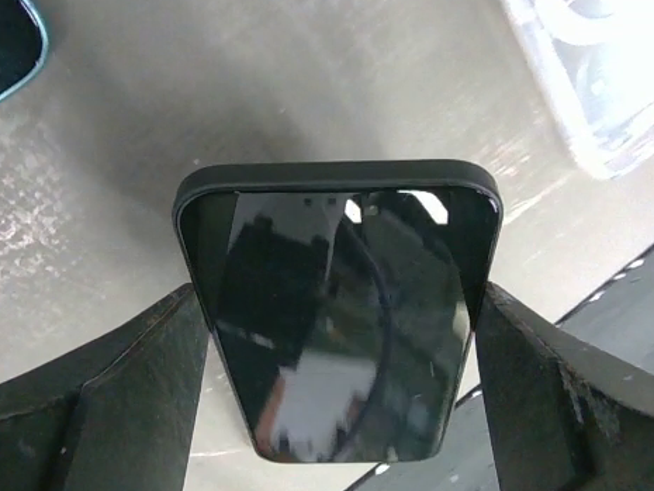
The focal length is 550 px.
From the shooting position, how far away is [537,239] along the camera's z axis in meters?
0.217

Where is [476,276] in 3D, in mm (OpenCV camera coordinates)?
(35, 7, 130)

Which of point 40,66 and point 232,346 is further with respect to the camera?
point 232,346

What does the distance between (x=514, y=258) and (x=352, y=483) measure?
12.7cm

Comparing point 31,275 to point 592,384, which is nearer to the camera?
point 592,384

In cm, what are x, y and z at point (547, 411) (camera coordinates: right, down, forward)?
(3.7, 2.8, 9.3)

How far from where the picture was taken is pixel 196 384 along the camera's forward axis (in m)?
0.135

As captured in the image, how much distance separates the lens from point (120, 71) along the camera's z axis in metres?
0.134

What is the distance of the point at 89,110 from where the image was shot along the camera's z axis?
0.447 ft

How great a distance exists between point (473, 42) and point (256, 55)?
0.219 feet

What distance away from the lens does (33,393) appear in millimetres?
78

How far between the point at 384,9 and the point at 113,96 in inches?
2.98

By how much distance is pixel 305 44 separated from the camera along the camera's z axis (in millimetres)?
146

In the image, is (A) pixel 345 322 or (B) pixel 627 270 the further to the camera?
(B) pixel 627 270

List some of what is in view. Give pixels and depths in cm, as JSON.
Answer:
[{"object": "black phone", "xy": [338, 339], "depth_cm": 14.6}]

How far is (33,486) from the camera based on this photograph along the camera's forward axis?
66 mm

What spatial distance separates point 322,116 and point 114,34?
5.9cm

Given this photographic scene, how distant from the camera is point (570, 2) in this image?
16.7 cm
